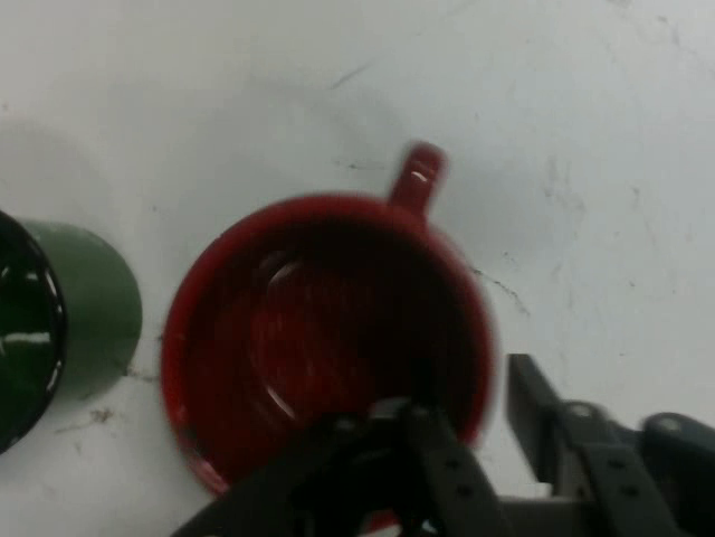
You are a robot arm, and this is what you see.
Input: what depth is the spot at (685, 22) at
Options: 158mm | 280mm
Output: 280mm
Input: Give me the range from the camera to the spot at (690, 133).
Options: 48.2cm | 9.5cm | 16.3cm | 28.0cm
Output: 28.0cm
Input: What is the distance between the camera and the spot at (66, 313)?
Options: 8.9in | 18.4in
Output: 8.9in
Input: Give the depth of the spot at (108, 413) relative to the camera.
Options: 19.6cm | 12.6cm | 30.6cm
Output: 30.6cm
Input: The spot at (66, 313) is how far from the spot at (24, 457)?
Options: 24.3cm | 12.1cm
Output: 12.1cm
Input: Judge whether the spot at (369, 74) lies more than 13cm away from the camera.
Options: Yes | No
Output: Yes
